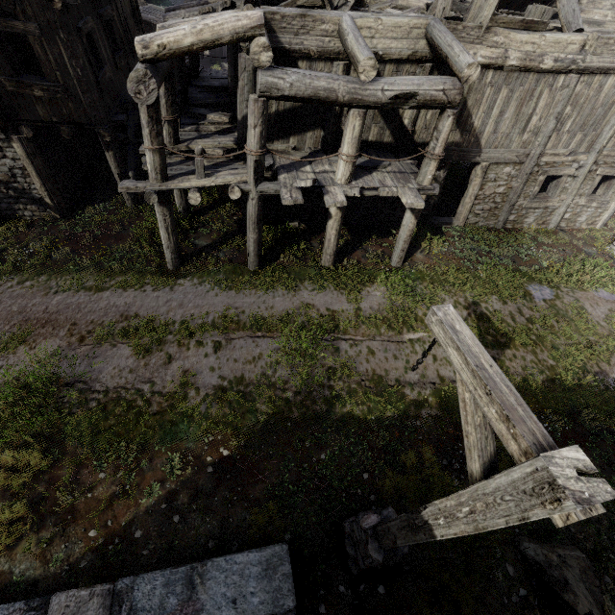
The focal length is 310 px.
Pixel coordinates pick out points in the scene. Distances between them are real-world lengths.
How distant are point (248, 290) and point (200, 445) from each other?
4.13 m

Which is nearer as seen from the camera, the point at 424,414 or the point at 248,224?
the point at 424,414

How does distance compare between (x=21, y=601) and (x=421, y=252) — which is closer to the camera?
(x=21, y=601)

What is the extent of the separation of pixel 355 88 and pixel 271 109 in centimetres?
295

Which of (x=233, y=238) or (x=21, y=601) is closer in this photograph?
(x=21, y=601)

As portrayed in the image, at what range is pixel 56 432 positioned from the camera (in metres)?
5.99

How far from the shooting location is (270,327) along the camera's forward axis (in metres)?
7.98

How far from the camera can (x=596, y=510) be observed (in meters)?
1.70

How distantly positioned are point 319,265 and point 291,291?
5.29 feet

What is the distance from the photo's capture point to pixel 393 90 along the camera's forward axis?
6711 millimetres

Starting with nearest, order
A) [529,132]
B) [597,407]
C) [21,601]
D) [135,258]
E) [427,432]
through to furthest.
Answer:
1. [21,601]
2. [427,432]
3. [597,407]
4. [135,258]
5. [529,132]

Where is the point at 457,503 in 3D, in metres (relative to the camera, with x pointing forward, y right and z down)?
(2.54, 1.24, 1.62)

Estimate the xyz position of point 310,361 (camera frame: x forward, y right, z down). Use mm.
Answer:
(7375, 81, 1302)

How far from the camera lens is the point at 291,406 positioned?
21.8 feet

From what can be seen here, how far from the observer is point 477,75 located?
6.71 metres

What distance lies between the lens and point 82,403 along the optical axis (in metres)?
6.32

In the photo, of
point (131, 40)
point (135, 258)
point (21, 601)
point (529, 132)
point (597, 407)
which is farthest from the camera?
point (131, 40)

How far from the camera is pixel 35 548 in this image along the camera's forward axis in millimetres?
4977

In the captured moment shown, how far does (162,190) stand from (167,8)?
24.1 ft

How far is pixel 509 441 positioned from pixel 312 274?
25.5 ft

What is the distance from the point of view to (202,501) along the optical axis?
18.2 feet

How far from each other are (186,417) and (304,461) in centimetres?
256

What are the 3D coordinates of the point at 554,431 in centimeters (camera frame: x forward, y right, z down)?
(701, 564, 284)
